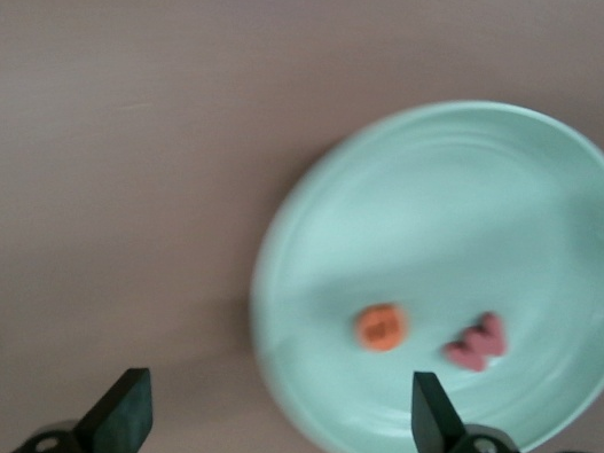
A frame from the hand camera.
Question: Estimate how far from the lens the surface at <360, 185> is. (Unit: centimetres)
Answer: 21.7

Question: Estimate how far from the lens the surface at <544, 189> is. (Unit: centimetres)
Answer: 22.7

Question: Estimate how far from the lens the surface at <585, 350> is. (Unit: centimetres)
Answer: 24.2

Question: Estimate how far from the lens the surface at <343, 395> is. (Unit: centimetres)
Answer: 24.4

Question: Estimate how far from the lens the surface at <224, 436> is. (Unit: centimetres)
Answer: 25.7

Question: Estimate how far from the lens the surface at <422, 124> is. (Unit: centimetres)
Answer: 20.3

